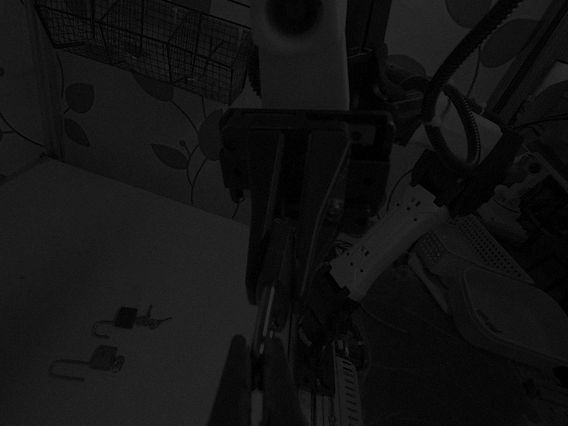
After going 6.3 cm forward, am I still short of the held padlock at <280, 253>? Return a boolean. false
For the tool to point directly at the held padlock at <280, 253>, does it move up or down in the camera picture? up
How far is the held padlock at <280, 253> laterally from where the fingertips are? right by 1.0 cm
